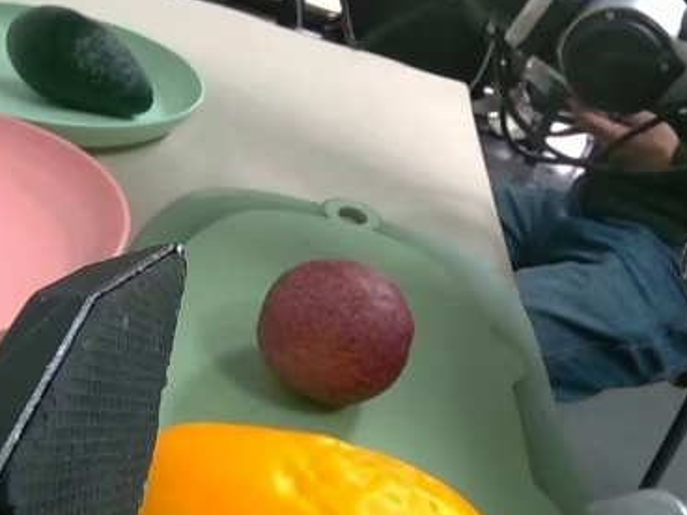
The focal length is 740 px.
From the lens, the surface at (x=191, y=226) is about 36.9 cm away.
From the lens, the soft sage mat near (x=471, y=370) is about 33.9 cm away.
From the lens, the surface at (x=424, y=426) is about 29.9 cm away.
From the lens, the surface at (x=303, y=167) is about 47.4 cm away.
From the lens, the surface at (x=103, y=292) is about 7.8 cm away.
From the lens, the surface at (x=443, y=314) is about 36.9 cm away.
